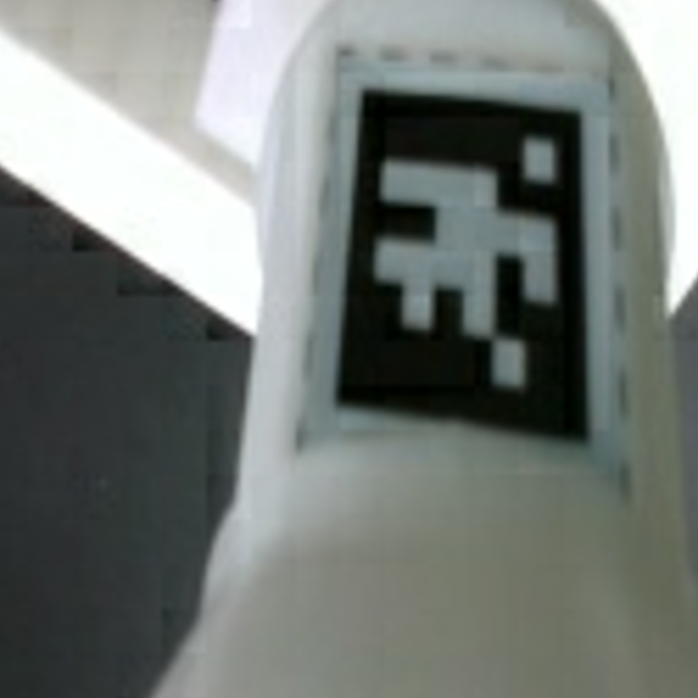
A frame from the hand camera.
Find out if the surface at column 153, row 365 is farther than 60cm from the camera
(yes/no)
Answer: no
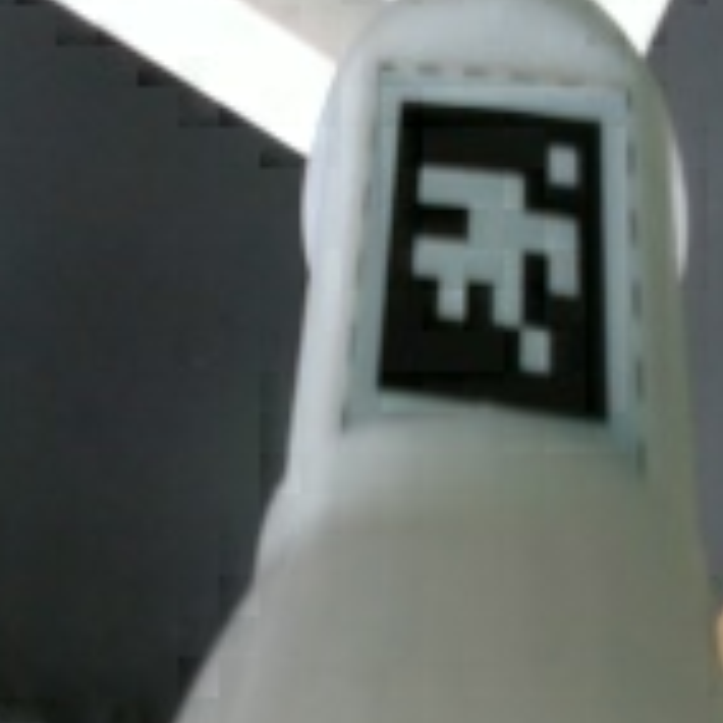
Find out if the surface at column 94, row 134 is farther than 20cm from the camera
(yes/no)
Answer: yes
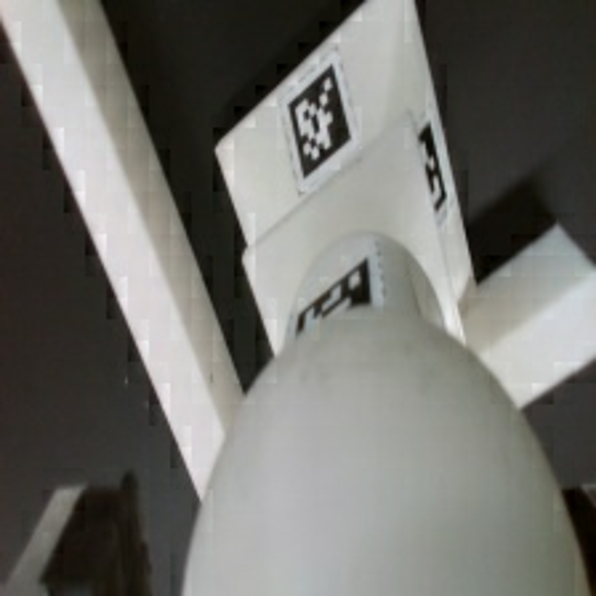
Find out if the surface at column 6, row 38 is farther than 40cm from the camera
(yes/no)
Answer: no
